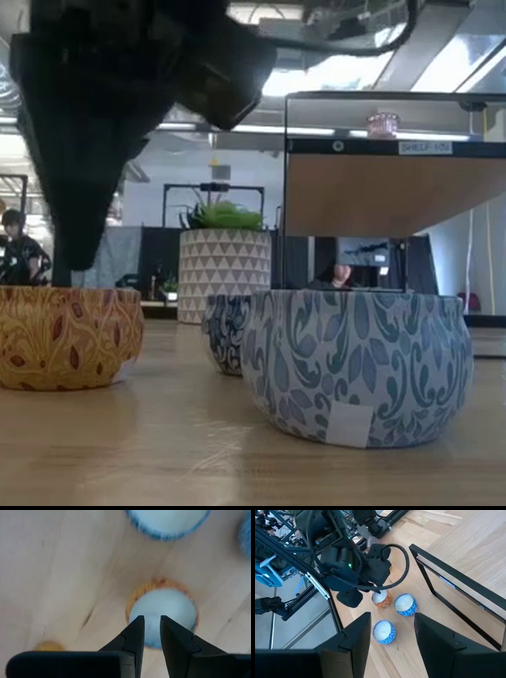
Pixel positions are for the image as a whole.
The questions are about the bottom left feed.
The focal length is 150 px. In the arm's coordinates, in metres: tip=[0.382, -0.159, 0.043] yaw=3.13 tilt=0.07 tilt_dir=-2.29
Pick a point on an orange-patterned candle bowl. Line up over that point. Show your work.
Orange-patterned candle bowl: pixel (161, 612)
Going straight down, the gripper lands at: (149, 616)
Gap right in the image: about 0.008 m
Gap up in the image: about 0.004 m
Image right, in the arm's axes = (cos(yaw), sin(yaw)) = (cos(3.13), sin(3.13)) = (-1.000, 0.012)
Image up, in the arm's axes = (-sin(yaw), cos(yaw)) = (-0.012, -1.000)
Move = gap right * image right + gap up * image up = 0.008 * (-1.000, 0.012) + 0.004 * (-0.012, -1.000) = (-0.008, -0.004) m
Target = tip + move = (0.382, -0.159) + (-0.008, -0.004) = (0.374, -0.163) m
Length of the move = sqrt((-0.008)^2 + (-0.004)^2) = 0.009 m
Lined up before the move (within 0.02 m)? 0.009 < 0.02, so yes
